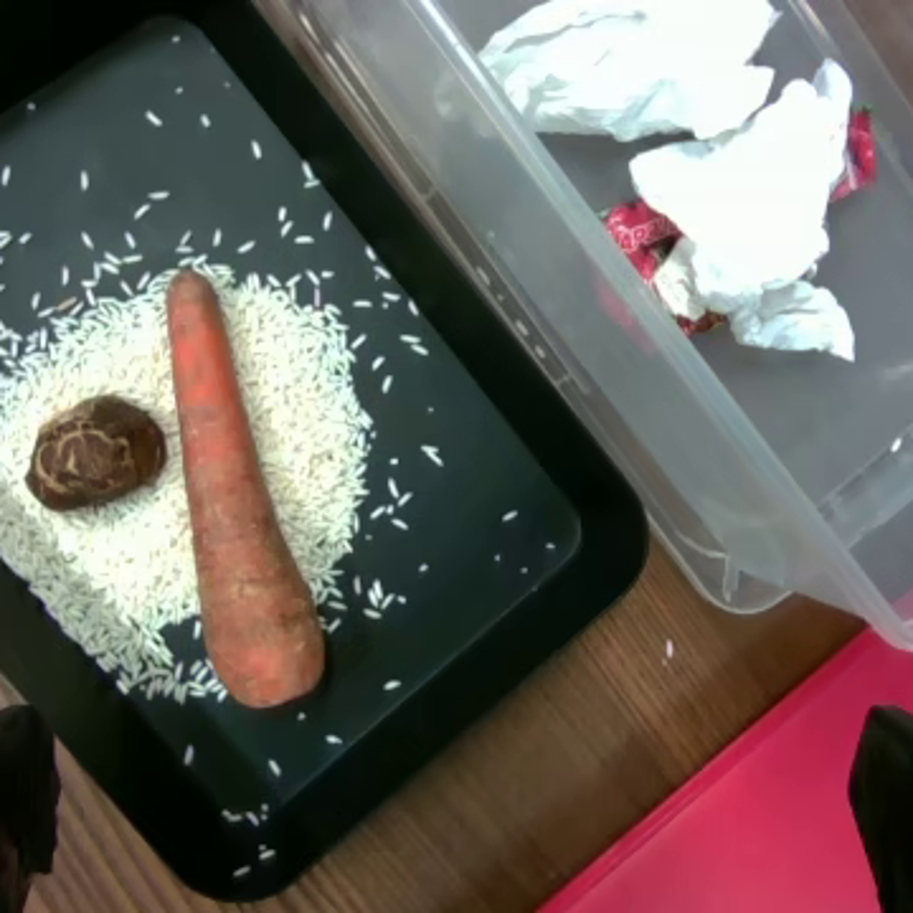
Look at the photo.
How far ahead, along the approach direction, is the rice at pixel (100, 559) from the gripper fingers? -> ~16.4 cm
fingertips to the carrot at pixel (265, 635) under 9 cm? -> No
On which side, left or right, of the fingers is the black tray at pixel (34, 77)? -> Left
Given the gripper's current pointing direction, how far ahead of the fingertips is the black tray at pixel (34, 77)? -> ~23.7 cm
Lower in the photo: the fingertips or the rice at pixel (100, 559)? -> The fingertips
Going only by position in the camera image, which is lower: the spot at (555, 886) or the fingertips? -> The spot at (555, 886)
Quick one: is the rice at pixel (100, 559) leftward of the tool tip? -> Yes
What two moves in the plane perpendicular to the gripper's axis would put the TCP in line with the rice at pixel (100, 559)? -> Left by 12.2 cm; down by 8.1 cm
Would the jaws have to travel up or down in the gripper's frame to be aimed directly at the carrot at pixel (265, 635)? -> Down
